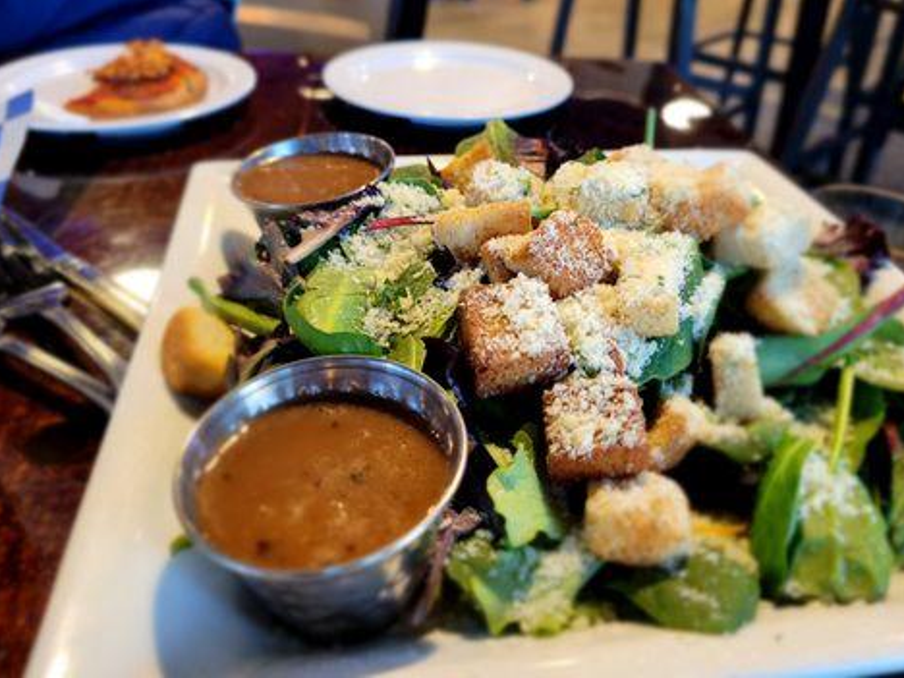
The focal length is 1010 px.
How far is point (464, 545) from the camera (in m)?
0.292
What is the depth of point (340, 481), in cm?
27.7
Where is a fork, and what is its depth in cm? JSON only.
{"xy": [47, 308], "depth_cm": 36.7}
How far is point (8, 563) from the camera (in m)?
0.293
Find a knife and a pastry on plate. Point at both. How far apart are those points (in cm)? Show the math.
Knife: pixel (74, 271), depth ≈ 38.5 cm
Pastry on plate: pixel (141, 84), depth ≈ 53.8 cm
Offset across the image ≈ 10.6 cm
Depth offset = 53.8 - 38.5 = 15.3 cm
Total distance = √(offset across the image² + depth offset²) = √(10.6² + 15.3²) = 18.6 cm
